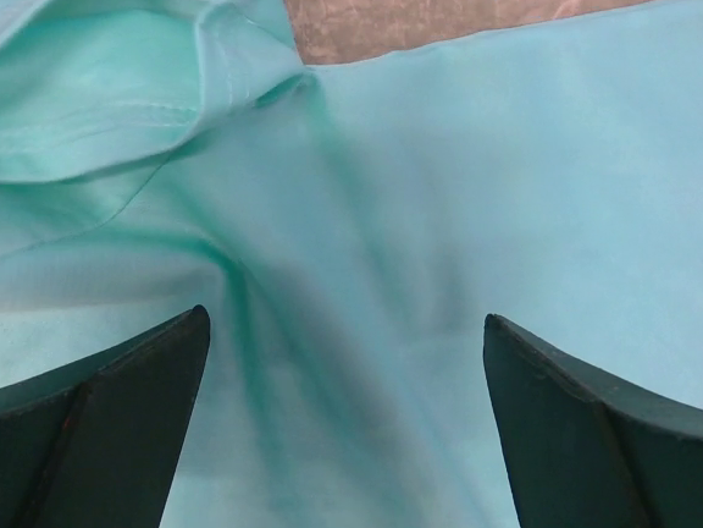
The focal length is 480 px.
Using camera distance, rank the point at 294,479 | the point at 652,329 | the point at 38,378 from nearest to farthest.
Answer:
the point at 38,378, the point at 294,479, the point at 652,329

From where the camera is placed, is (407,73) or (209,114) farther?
(407,73)

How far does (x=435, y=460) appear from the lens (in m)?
0.207

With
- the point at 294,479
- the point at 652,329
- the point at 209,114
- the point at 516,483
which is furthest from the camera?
the point at 652,329

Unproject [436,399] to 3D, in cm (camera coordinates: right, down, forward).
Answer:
(3.7, 5.8, 20.5)

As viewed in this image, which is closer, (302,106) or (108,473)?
(108,473)

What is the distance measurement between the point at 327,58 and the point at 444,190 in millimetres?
70

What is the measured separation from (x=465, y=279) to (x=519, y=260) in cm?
2.9

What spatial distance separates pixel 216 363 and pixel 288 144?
8.4 centimetres

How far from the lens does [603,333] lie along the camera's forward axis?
0.235 meters

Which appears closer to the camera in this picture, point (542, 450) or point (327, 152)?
point (542, 450)

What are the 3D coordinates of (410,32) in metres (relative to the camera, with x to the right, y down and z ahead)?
(0.024, -0.093, 0.192)

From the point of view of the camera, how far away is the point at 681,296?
0.252 metres

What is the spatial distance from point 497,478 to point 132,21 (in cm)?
23.5

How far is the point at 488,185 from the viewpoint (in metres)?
0.208

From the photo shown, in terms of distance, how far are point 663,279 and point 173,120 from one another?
9.74 inches

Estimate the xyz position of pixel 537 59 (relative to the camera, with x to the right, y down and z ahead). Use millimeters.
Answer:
(84, -92, 213)

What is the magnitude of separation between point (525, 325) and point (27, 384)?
191mm

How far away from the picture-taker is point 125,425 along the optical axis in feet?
0.328

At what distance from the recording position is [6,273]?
0.151 meters

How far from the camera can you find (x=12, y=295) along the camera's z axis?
0.498 ft

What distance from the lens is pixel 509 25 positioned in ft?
0.679

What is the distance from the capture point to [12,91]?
149mm
